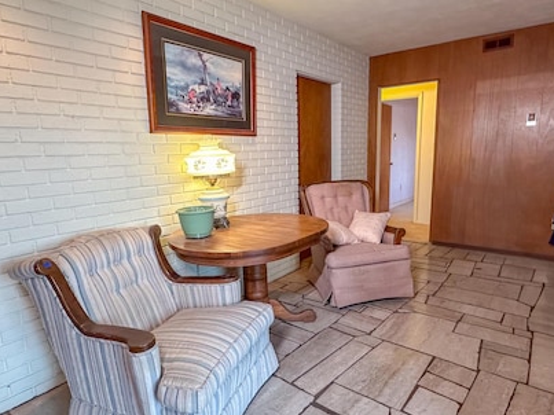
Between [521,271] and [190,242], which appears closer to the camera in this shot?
[190,242]

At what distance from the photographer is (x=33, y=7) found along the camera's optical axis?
5.85 ft

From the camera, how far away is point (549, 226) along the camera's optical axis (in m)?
3.73

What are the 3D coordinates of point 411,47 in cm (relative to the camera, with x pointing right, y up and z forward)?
(163, 192, 428)

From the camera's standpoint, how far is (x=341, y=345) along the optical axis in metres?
2.27

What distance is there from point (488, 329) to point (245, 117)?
7.88 ft

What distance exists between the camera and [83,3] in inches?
77.1

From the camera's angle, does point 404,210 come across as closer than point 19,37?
No

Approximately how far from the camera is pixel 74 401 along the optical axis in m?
1.60

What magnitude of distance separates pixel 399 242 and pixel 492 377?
132cm

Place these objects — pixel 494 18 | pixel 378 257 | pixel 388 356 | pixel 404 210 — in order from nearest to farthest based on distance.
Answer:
pixel 388 356 → pixel 378 257 → pixel 494 18 → pixel 404 210

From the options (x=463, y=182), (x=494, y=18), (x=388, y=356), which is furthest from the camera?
(x=463, y=182)

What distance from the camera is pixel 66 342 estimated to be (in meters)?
1.48

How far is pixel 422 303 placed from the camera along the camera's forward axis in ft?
9.34

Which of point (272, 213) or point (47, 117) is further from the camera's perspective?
point (272, 213)

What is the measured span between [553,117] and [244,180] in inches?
127

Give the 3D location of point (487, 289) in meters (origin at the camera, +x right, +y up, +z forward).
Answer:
(1.87, -0.73, 3.09)

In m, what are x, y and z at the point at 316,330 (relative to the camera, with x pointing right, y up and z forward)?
(0.28, -0.87, 2.47)

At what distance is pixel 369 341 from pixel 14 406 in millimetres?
2013

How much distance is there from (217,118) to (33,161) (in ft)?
4.16

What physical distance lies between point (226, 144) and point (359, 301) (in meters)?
1.64

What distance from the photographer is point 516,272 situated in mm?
3459

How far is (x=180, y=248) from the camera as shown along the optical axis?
1.96 meters
